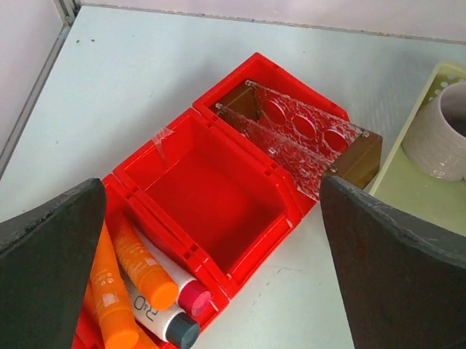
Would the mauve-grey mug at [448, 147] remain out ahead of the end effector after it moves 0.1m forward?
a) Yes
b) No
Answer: a)
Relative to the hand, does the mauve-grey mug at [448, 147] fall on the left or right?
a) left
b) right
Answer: b)
